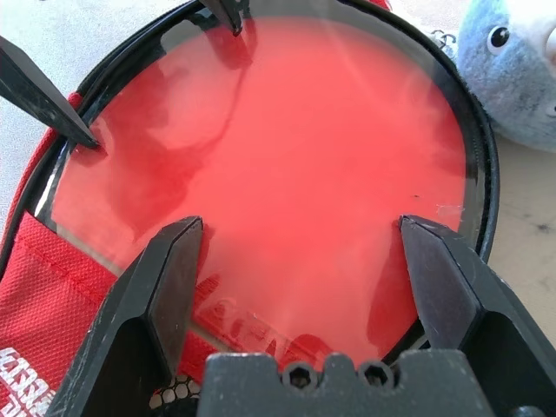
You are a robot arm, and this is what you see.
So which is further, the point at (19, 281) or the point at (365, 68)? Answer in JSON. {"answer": "point at (365, 68)"}
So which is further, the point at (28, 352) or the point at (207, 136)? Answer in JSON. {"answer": "point at (207, 136)"}
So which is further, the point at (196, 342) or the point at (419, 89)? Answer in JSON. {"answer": "point at (419, 89)"}
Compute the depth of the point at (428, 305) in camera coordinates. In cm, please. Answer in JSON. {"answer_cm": 10.0}
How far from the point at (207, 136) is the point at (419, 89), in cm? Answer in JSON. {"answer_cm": 9.5}
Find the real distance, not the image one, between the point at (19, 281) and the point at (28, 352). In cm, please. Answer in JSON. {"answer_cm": 2.6}
